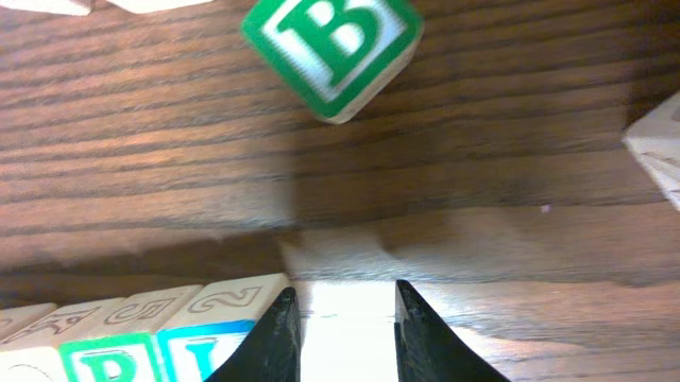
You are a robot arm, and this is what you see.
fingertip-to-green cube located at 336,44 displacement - 0 mm right, 69 mm up, 9 mm forward
